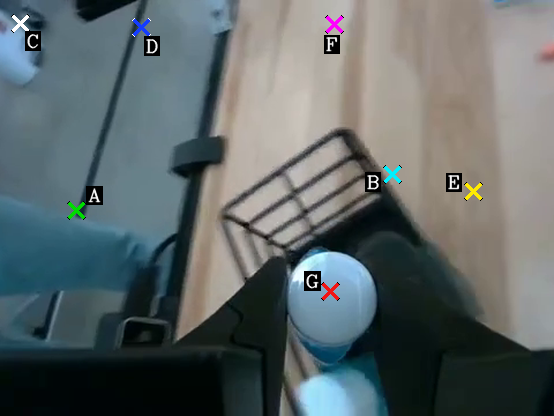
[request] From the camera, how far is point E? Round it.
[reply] 0.22m
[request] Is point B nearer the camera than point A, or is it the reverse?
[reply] point B
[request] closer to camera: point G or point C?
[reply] point G
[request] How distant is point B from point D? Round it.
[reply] 2.23m
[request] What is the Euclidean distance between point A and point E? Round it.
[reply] 1.92m
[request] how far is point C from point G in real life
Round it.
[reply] 3.16m
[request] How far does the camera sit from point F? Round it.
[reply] 0.32m
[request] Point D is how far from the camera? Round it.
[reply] 2.08m
